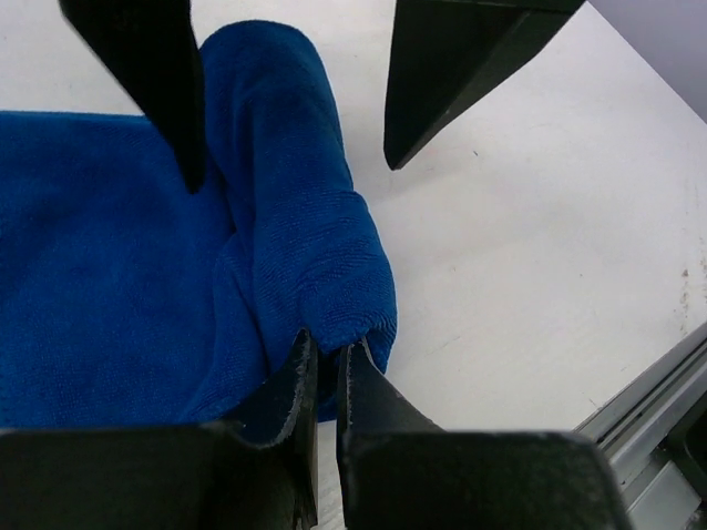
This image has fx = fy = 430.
Camera-to-spot at pixel (482, 421) range? Roughly is fine. Answer in a sentence. Answer: Relative to the camera, the spot at pixel (482, 421) sits at a depth of 0.19 m.
Between the spot at pixel (231, 255) and the spot at pixel (482, 421), how far is it? Roughly is fine. Answer in a sentence. Answer: In the real scene, the spot at pixel (482, 421) and the spot at pixel (231, 255) are separated by 0.13 m, point to point.
What's the camera depth reading for the spot at pixel (442, 166)? Roughly is fine. Answer in a sentence. Answer: From where the picture was taken, the spot at pixel (442, 166) is about 0.26 m away.
what depth is the spot at pixel (4, 288) at
Roughly is fine. Answer in a sentence. Answer: The camera sees the spot at pixel (4, 288) at a depth of 0.15 m.
What's the distance from my viewpoint to the spot at pixel (324, 133)? Roughly is fine. Answer in a sentence. Answer: Measured from the camera, the spot at pixel (324, 133) is 0.16 m away.
How far away from the viewer does the spot at pixel (98, 102) sit? Roughly is fine. Answer in a sentence. Answer: From where the picture was taken, the spot at pixel (98, 102) is about 0.21 m away.
